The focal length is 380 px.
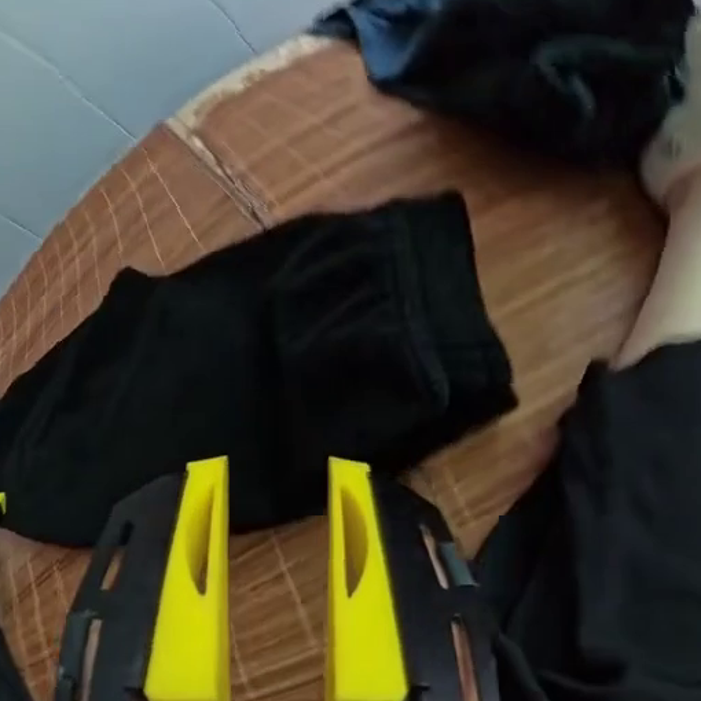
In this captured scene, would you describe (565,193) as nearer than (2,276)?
Yes

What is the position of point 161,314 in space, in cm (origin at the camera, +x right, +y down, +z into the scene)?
(-24.6, -6.1, 48.2)

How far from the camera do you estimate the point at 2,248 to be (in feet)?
4.584

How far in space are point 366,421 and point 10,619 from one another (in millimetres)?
703

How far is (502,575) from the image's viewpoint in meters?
0.247

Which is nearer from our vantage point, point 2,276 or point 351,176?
point 351,176

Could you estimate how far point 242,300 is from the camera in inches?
17.38

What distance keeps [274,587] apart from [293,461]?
121 millimetres

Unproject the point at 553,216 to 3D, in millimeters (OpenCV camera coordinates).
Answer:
(234, -169, 425)

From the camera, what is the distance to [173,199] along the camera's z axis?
72.5cm

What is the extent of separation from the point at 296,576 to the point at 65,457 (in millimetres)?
424

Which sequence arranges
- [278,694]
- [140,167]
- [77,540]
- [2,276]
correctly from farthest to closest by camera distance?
[2,276], [140,167], [77,540], [278,694]

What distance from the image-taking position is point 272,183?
599mm

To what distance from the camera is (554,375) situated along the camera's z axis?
33.4cm

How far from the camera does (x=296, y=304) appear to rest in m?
0.391

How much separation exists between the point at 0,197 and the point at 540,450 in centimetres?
208.8

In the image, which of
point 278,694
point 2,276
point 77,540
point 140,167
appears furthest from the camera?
point 2,276

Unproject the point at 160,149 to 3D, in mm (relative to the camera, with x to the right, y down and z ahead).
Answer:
(-467, -578, 925)

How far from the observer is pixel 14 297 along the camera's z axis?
3.042ft

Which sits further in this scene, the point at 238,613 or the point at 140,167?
the point at 140,167

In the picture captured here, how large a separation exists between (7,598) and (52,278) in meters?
0.801

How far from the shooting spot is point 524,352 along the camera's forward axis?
0.354 m

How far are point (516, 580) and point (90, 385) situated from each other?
0.612 m
